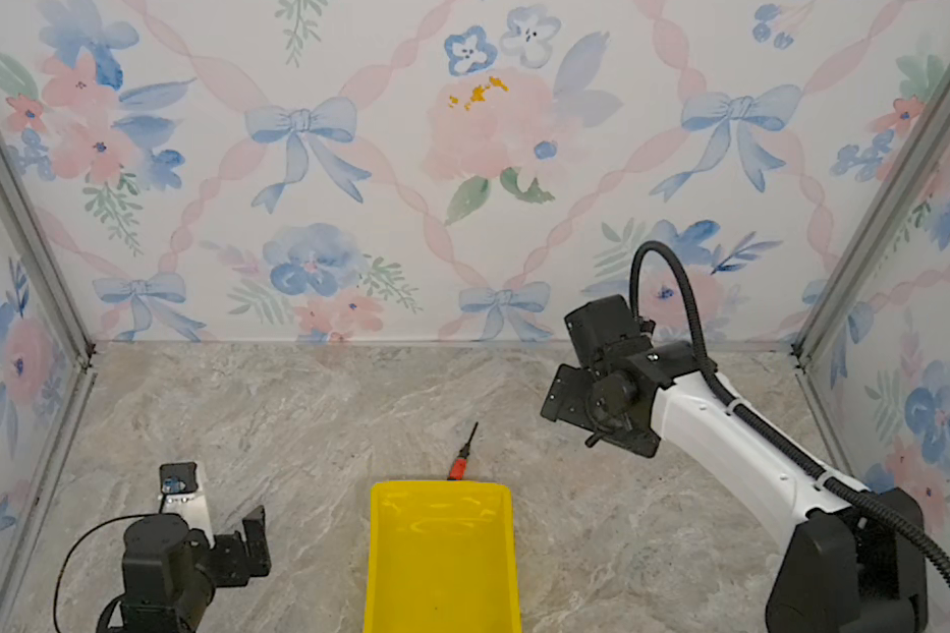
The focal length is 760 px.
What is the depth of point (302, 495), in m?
1.052
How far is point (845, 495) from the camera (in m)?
0.541
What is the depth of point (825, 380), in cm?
122.5
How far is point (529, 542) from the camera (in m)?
1.004
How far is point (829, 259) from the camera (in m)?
1.127
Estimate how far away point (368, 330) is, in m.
1.243
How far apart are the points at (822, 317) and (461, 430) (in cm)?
59.6
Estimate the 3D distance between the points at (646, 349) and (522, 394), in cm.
42.6
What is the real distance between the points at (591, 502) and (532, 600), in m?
0.176
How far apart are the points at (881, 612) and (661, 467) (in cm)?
54.8
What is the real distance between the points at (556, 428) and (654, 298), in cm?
27.2
